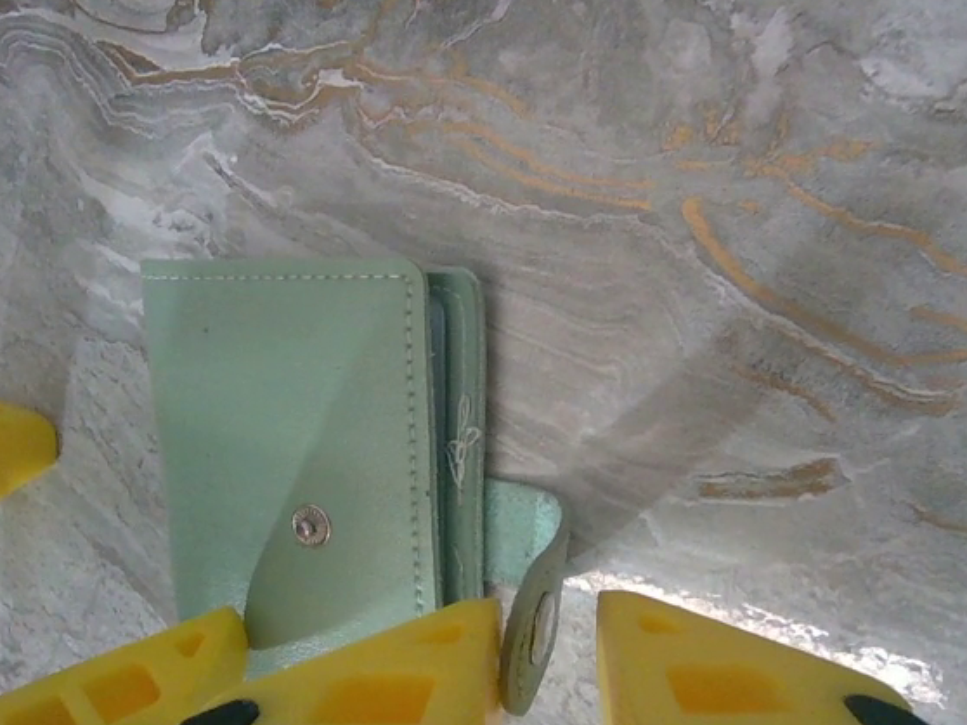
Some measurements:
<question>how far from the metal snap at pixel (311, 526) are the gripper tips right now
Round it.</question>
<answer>approximately 6 cm</answer>
